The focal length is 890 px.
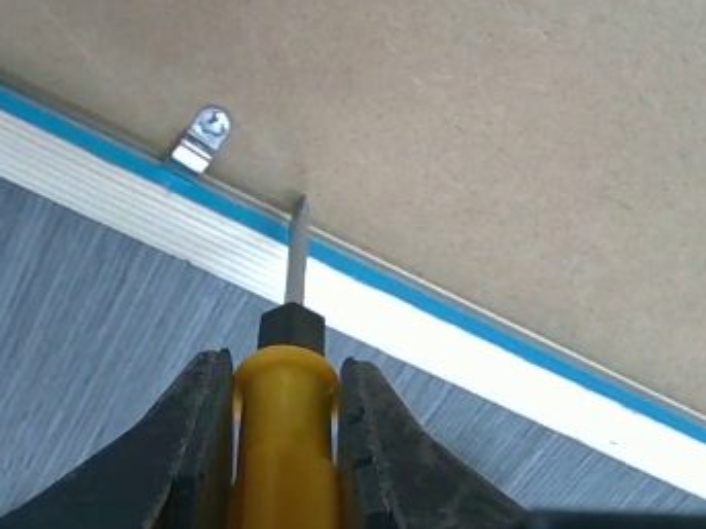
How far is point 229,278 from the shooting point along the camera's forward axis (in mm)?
213

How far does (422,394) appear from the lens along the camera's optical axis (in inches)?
9.71

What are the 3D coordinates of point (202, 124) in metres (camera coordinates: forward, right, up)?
(0.198, -0.034, 0.031)

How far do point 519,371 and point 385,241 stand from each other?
0.05 m

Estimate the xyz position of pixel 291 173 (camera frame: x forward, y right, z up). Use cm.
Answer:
(20.7, -1.5, 2.1)

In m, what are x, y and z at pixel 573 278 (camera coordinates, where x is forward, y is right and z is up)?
(0.224, 0.054, -0.004)

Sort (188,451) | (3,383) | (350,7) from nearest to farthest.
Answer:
(188,451) < (350,7) < (3,383)

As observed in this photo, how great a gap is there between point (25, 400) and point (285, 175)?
0.10 meters

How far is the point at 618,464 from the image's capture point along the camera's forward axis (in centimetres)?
26.1

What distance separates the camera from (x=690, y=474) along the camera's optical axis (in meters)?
0.24

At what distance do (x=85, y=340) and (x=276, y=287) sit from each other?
59mm

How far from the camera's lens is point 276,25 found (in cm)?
18.6

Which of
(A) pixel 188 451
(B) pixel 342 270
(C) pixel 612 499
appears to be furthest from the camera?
(C) pixel 612 499

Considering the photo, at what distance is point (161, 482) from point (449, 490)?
0.094 feet

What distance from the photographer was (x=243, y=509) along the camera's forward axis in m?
0.08

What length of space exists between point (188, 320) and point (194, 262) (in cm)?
1.7

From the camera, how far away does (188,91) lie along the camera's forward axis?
0.638 ft

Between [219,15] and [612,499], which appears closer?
[219,15]

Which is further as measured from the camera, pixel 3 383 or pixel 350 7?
pixel 3 383

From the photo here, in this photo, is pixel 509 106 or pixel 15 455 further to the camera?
pixel 15 455

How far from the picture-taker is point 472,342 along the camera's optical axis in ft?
0.72

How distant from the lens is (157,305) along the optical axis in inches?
9.03

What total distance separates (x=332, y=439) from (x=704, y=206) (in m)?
0.13
